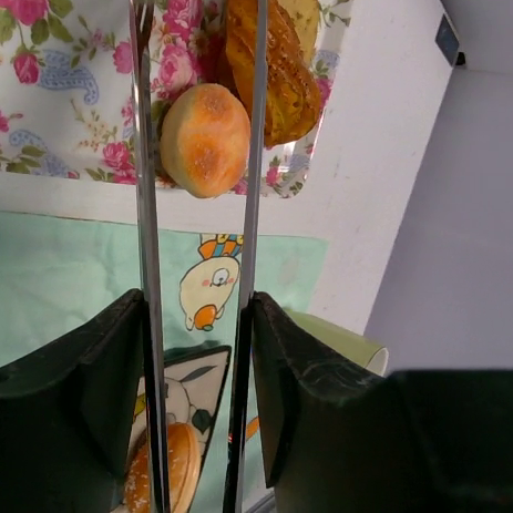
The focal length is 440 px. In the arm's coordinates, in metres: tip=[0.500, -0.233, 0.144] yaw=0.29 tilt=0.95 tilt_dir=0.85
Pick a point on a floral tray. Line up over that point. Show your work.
Floral tray: pixel (33, 103)
Spot straight below the gripper: (22, 218)
Error right in the image: about 0.014 m
Error up in the image: about 0.055 m
Image right, in the arm's axes = (cos(yaw), sin(yaw)) = (cos(0.29), sin(0.29)) = (0.958, 0.286)
Image up, in the arm's axes = (-sin(yaw), cos(yaw)) = (-0.286, 0.958)
Move = error right * image right + error up * image up = 0.014 * (0.958, 0.286) + 0.055 * (-0.286, 0.958) = (-0.002, 0.057) m
New position = tip + move = (0.500, -0.233) + (-0.002, 0.057) = (0.498, -0.176) m
Distance to move = sqrt((-0.002)^2 + 0.057^2) = 0.057 m
Lined up to begin with (within 0.02 m)? 0.057 >= 0.02, so no
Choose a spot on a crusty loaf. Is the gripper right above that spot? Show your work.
Crusty loaf: pixel (283, 70)
Spot straight below the gripper: (22, 218)
Error right in the image: about 0.140 m
Error up in the image: about 0.067 m
Image right, in the arm's axes = (cos(yaw), sin(yaw)) = (cos(0.29), sin(0.29)) = (0.958, 0.286)
Image up, in the arm's axes = (-sin(yaw), cos(yaw)) = (-0.286, 0.958)
Move = error right * image right + error up * image up = 0.140 * (0.958, 0.286) + 0.067 * (-0.286, 0.958) = (0.115, 0.104) m
New position = tip + move = (0.500, -0.233) + (0.115, 0.104) = (0.615, -0.129) m
Distance to move = sqrt(0.115^2 + 0.104^2) = 0.155 m
Lined up (within 0.02 m)? 0.155 >= 0.02, so no
